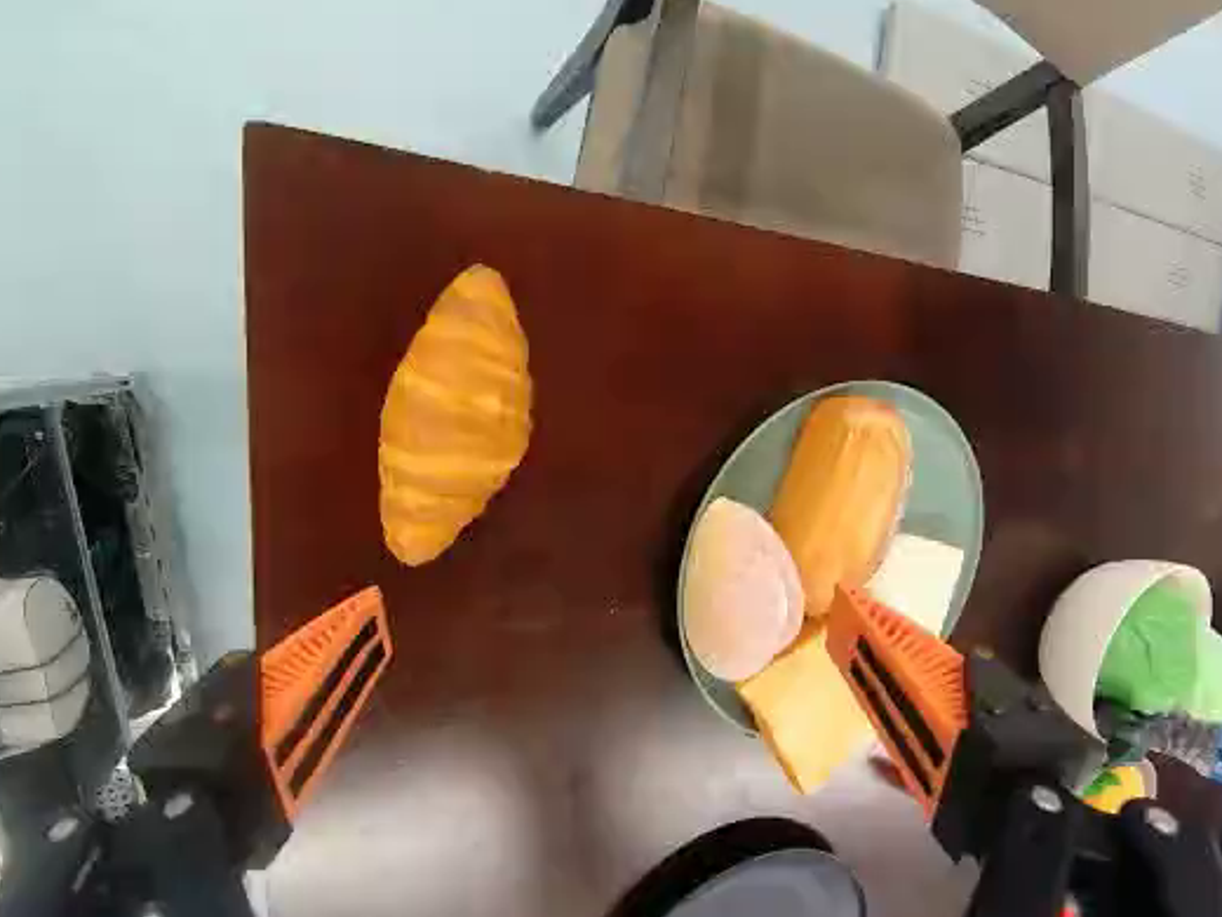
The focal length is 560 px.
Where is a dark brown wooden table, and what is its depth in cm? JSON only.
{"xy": [518, 725], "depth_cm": 34.2}
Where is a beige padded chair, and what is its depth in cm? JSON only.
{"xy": [797, 125], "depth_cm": 62.6}
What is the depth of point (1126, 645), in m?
0.438
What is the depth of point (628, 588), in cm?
35.0
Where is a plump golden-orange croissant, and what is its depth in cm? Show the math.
Location: (457, 417)
Opposite edges: (455, 278), (455, 541)
Size in the image = 541 - 278 = 263 px
Real size ≈ 12.5 cm
Distance = focal length * real size / size in the image = 560 * 12.5 / 263 = 26.6 cm
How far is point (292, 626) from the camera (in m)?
0.284
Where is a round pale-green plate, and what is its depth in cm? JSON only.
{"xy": [962, 478], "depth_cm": 40.9}
